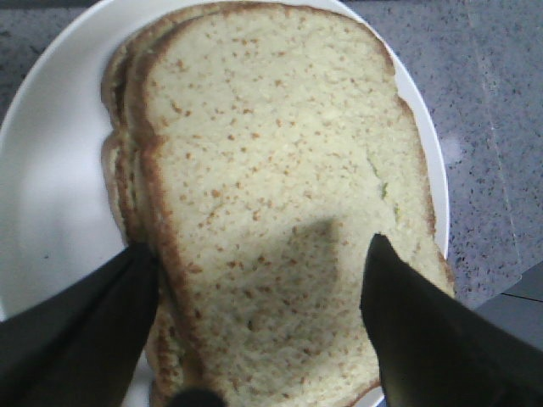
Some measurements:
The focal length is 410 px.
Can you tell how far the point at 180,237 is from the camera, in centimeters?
11.3
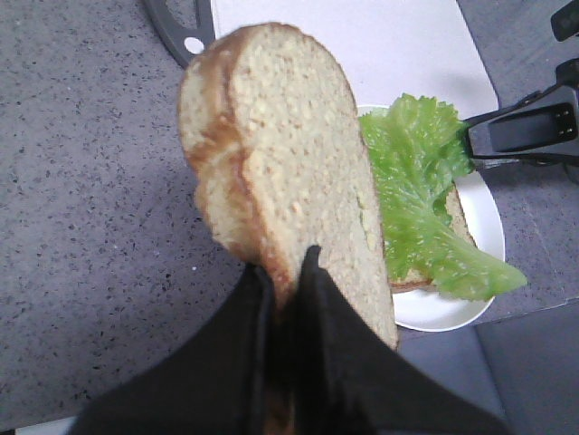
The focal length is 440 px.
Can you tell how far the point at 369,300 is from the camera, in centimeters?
15.8
